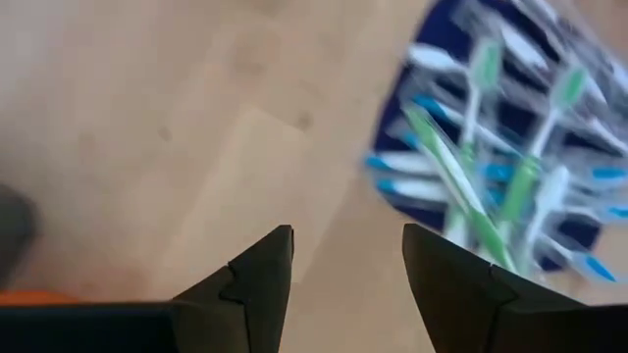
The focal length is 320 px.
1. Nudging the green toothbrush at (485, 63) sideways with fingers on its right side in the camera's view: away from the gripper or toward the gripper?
Toward the gripper.
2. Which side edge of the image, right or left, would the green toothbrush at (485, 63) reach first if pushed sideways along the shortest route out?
Right.
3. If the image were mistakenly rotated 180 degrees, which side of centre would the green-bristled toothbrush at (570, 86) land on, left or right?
Left.
